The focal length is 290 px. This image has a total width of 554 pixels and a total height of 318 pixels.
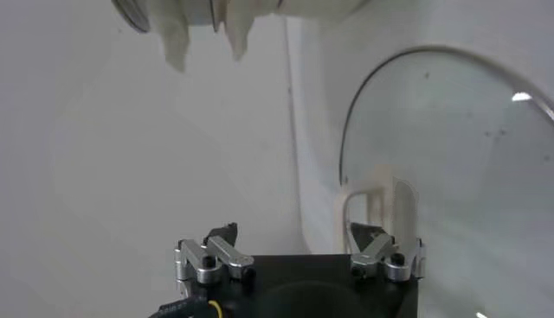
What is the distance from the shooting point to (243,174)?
633 mm

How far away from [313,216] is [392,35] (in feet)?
1.241

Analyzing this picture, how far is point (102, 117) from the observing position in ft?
1.824

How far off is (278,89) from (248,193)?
240 millimetres

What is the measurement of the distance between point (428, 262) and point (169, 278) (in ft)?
1.960

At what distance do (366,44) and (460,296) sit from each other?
234 mm

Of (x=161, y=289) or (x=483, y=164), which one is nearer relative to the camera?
(x=483, y=164)

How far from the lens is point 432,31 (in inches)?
7.83

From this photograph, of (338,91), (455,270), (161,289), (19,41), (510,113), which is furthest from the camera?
(161,289)

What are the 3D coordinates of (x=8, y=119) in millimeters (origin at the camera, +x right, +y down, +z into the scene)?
(-509, -79, 528)

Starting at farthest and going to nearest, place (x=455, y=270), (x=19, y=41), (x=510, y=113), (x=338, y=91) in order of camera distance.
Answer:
(x=19, y=41), (x=338, y=91), (x=455, y=270), (x=510, y=113)

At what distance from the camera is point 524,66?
0.147 meters

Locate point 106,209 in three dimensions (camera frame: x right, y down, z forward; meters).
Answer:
(-0.367, 0.101, 0.597)

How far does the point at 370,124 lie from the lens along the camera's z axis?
0.300 m

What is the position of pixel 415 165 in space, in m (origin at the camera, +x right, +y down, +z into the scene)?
(0.113, 0.003, 0.235)

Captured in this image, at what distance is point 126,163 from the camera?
1.916 ft

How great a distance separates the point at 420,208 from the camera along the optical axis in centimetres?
23.6

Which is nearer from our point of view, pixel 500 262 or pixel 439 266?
pixel 500 262

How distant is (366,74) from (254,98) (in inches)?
13.51

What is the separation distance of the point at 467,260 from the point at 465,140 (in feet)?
0.273

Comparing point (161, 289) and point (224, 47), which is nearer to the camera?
point (224, 47)

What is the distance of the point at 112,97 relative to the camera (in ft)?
1.808

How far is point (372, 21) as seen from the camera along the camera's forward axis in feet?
0.881
